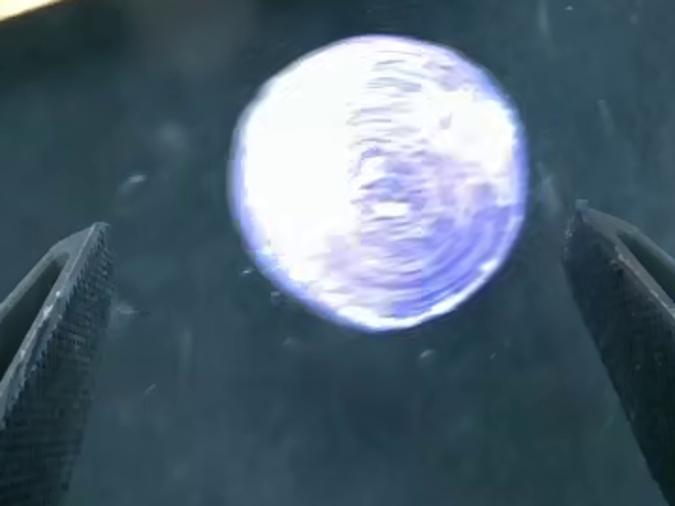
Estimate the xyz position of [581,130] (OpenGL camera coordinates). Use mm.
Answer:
(101, 51, -262)

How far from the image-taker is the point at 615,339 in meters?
0.107

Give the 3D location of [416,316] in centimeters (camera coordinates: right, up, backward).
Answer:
(1.7, -1.4, -13.6)

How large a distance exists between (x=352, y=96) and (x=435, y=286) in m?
0.045

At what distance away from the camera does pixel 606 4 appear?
256mm

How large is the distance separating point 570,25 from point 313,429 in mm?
197

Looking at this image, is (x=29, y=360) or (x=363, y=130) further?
(x=363, y=130)

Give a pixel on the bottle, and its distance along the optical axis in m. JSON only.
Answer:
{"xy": [380, 179], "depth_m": 0.129}

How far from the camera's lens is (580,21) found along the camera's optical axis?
25.4cm

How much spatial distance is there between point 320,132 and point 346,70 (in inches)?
0.53

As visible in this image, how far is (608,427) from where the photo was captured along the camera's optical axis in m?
0.287

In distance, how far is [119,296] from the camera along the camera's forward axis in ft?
0.754

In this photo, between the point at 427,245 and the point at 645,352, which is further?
the point at 427,245

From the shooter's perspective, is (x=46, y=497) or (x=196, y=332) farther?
(x=196, y=332)

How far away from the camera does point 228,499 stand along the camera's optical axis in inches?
9.93

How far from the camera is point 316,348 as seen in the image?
251 mm

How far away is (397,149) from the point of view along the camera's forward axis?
0.421ft

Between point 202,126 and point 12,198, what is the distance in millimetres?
75
